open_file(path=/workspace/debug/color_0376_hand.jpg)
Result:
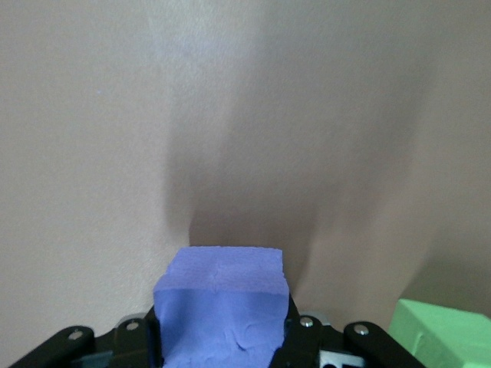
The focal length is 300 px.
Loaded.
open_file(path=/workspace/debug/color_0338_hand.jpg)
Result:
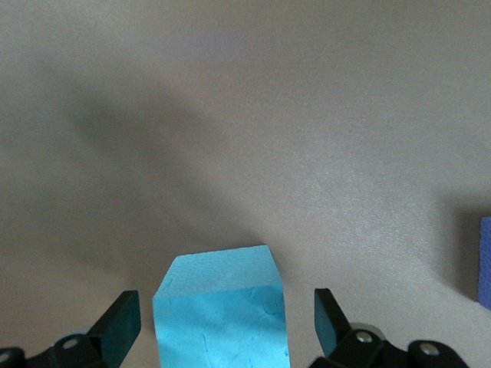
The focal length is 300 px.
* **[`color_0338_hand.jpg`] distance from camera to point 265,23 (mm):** 181
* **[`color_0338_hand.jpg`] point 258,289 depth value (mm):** 133
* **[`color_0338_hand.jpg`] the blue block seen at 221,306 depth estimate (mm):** 133
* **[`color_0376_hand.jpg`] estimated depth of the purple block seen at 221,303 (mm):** 113
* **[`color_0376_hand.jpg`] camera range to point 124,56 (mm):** 164
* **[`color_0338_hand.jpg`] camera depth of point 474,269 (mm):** 197
